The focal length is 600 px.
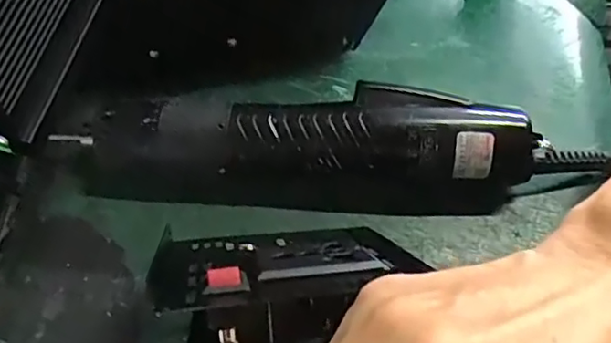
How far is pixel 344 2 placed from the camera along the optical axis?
0.297 m

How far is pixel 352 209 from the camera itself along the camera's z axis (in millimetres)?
282

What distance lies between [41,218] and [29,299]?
0.038 m

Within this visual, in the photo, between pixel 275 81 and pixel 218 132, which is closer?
pixel 218 132

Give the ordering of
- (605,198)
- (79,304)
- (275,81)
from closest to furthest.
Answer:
1. (605,198)
2. (79,304)
3. (275,81)

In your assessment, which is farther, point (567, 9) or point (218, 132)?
point (567, 9)

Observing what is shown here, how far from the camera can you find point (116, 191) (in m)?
0.284

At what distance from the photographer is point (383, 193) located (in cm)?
27.7

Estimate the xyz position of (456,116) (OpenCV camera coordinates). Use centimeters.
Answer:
(6.7, -2.4, 26.7)

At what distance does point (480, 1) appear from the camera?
1.142ft

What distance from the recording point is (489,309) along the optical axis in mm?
143

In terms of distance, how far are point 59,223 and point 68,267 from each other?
22 mm

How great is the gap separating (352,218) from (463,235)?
0.052 metres

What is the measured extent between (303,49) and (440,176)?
0.102 m

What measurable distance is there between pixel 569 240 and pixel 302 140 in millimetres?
123

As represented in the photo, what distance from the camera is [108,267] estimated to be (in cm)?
26.7

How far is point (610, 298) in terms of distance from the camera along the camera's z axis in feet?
0.493

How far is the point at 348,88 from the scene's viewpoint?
320 mm

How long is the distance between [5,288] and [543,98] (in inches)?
11.02

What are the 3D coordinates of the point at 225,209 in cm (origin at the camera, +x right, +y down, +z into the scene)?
(-3.8, 1.8, 28.3)

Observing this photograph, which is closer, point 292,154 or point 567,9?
point 292,154

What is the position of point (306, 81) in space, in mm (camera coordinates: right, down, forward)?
(0, -48, 321)

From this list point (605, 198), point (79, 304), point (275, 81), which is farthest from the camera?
point (275, 81)
